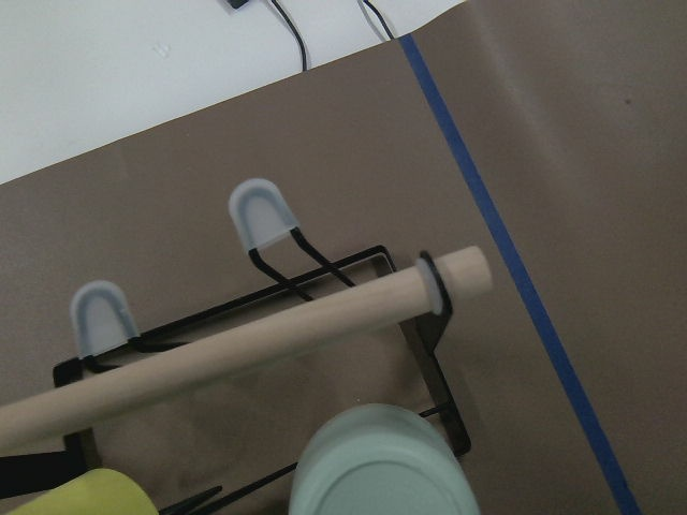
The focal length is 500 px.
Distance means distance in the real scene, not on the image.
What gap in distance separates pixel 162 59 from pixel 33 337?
321 mm

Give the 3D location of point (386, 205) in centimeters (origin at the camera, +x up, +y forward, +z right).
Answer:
(3.7, 34.1, 3.0)

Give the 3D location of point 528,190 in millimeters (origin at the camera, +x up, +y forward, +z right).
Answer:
(46, 331, 123)

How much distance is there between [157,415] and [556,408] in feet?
0.806

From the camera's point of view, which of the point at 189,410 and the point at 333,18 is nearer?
the point at 189,410

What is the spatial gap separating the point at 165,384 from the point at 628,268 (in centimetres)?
28.5

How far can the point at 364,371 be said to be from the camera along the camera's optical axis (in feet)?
1.016

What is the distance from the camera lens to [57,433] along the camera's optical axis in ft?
0.482

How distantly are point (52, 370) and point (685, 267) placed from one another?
1.362 ft

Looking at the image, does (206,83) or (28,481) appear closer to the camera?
(28,481)

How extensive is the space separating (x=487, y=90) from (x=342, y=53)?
20.1 centimetres

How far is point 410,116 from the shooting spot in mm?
357

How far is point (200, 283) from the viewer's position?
1.121ft

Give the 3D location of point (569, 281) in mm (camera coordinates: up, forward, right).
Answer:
(-14, 312, 141)

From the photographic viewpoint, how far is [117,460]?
12.36 inches

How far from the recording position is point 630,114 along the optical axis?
33.7cm

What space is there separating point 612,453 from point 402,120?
0.249m

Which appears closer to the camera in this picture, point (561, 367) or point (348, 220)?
point (561, 367)

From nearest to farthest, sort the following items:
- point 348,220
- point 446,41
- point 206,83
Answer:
point 348,220, point 446,41, point 206,83

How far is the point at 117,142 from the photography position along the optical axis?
0.382 meters

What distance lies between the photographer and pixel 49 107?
20.64 inches

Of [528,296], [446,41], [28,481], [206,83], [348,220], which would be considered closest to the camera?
[28,481]

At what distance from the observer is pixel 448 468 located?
14.9cm
